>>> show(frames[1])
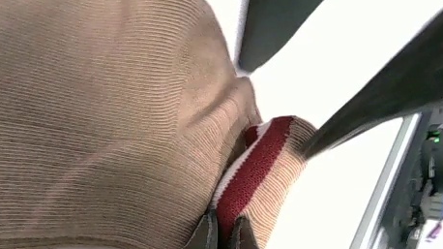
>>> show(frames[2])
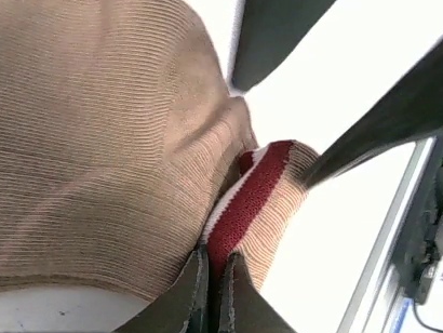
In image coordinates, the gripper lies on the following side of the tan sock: right.
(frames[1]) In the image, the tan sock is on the left.
